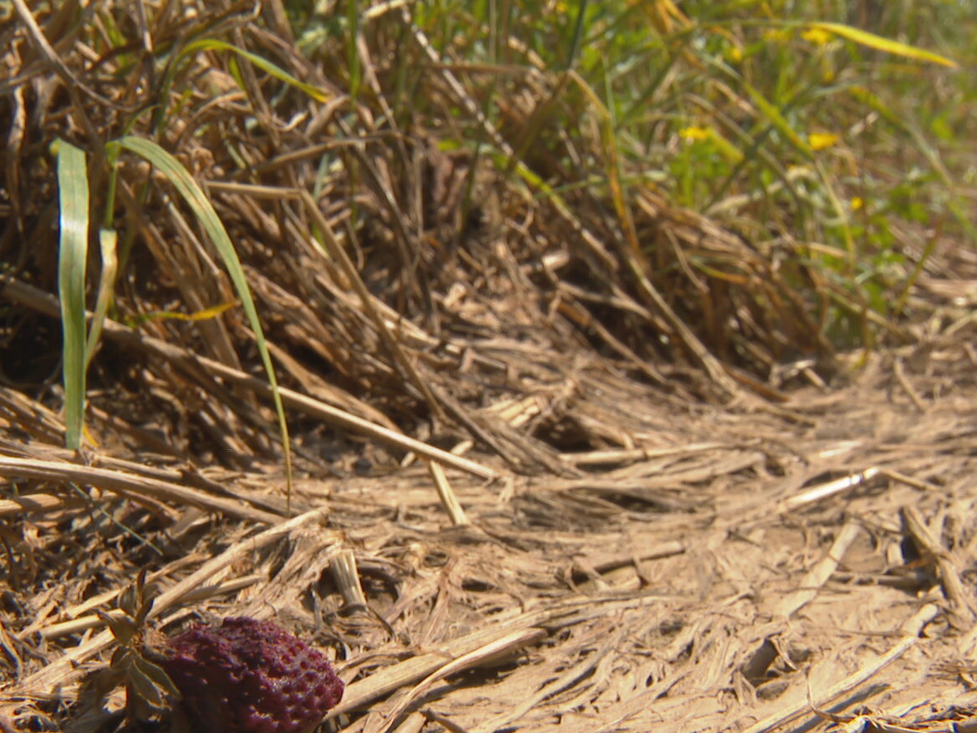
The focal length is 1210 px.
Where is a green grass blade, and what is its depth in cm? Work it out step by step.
Pixel: (223, 253)
Edges: (143, 138), (293, 487)
Span in the image = √((293 − 143)² + (487 − 138)²) = 380 px
Actual span ≈ 11.0 cm
Distance from the camera = focal length × actual span / span in the image = 1210 × 11.0 / 380 = 35.0 cm
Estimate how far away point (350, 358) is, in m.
0.469
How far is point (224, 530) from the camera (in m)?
0.376
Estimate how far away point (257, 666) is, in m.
0.296
